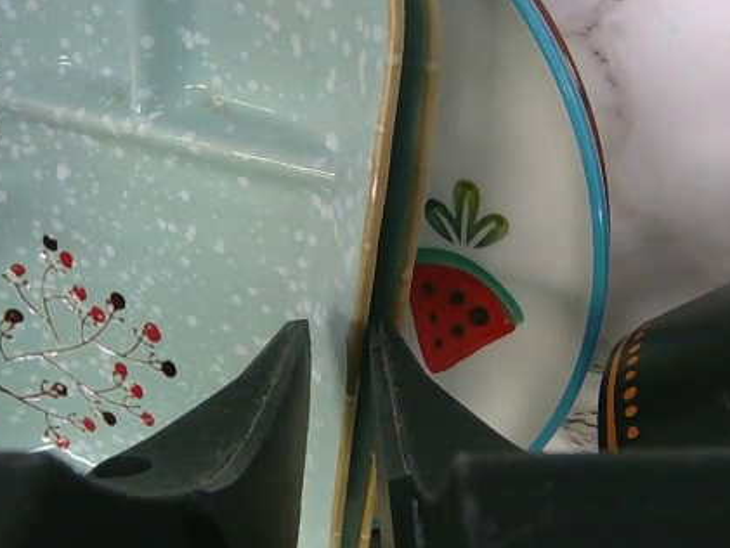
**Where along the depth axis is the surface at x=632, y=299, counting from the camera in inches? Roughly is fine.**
7

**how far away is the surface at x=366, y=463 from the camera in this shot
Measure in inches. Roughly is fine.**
6

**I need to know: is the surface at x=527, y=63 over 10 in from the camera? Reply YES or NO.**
NO

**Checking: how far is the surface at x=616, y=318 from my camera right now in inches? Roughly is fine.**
7

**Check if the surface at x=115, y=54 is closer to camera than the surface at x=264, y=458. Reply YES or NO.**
NO

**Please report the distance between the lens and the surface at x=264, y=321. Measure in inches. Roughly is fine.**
7

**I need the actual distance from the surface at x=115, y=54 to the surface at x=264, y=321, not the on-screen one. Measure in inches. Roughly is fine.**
3

